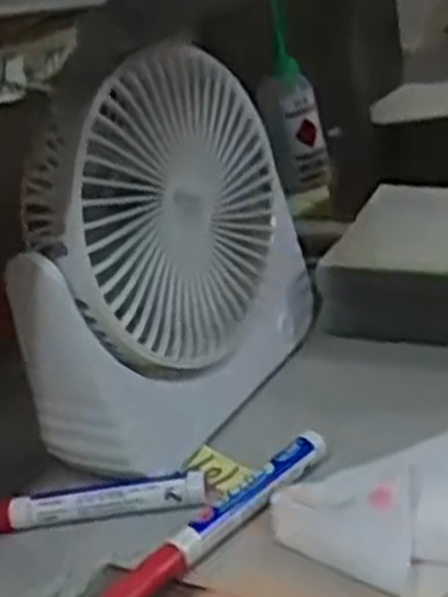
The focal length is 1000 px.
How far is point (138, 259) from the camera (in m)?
0.506
